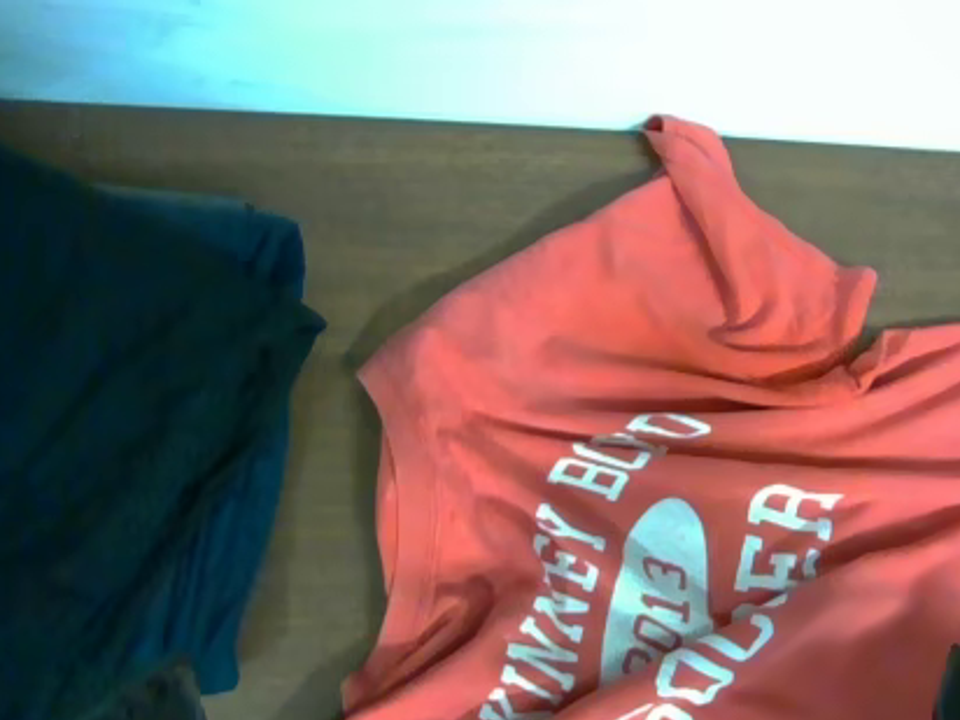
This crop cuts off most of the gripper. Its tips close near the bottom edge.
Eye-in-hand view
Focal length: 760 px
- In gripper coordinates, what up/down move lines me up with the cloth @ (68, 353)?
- Down: 5.0 centimetres
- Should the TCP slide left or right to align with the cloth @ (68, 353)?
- Left
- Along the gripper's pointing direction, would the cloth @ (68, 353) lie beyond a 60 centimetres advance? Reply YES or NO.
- NO
